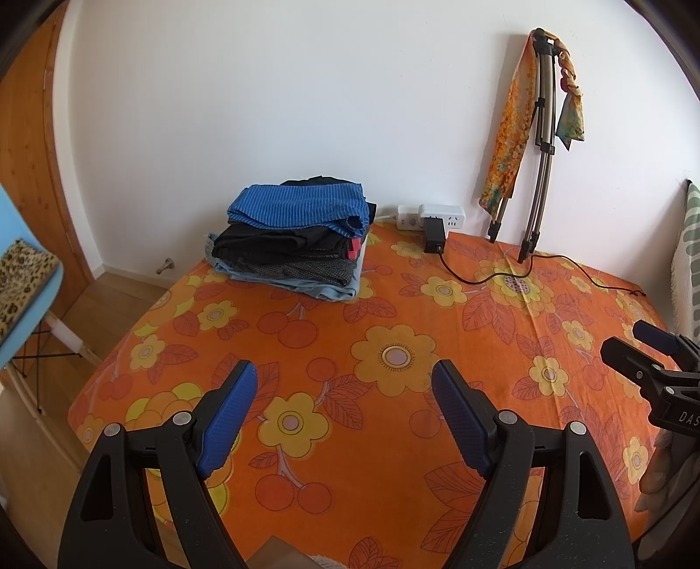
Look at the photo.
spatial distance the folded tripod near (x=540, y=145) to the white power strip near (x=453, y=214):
23.9 cm
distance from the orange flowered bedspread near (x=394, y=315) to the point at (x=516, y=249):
39.7 cm
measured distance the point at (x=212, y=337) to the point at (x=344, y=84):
53.5 cm
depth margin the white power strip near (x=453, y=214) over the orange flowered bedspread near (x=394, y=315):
13.0 cm
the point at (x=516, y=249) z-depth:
52.9 cm
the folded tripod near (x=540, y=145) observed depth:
34.9 cm
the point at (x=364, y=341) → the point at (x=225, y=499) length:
23.5 cm
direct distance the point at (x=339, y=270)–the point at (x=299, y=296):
7.7 cm
